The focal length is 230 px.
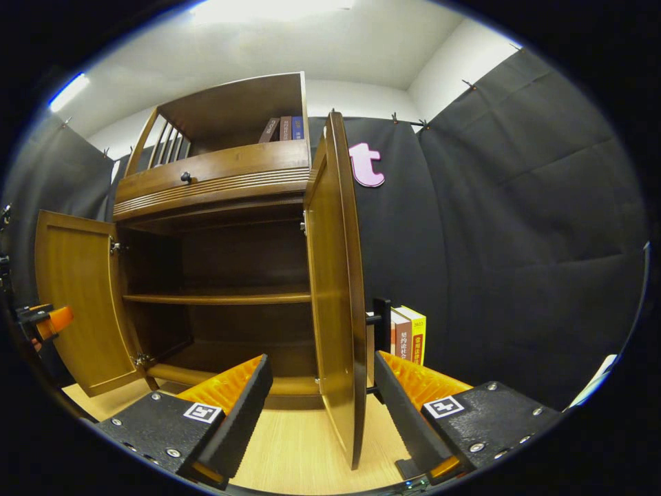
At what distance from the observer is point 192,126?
28.25 inches

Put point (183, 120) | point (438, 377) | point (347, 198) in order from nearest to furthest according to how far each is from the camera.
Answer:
point (438, 377) < point (347, 198) < point (183, 120)

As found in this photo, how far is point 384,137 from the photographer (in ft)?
3.631

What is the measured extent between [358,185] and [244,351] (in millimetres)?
980

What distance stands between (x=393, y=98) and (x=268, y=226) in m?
2.121

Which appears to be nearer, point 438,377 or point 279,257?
point 438,377

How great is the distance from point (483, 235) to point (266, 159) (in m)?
0.913

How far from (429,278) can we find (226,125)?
1.280m

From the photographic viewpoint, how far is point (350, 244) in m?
0.157

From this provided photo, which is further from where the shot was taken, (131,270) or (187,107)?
(187,107)

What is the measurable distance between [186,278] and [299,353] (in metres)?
0.555

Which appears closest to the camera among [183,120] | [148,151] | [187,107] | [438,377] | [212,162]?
[438,377]

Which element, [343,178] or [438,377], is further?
[343,178]

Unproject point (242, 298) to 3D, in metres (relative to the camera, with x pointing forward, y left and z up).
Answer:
(0.443, 0.194, -0.126)

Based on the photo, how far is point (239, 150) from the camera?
453mm

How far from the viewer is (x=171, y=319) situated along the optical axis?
0.646 metres

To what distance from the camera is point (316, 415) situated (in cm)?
44.3

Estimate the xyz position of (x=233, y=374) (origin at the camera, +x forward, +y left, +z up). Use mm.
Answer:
(107, 60, -90)

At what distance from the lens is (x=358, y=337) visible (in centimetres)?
15.1

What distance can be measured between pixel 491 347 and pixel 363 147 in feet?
4.219

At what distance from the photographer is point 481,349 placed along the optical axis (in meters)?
0.731

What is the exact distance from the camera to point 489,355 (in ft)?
2.207

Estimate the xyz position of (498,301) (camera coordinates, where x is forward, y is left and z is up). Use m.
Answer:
(0.701, -0.715, -0.247)
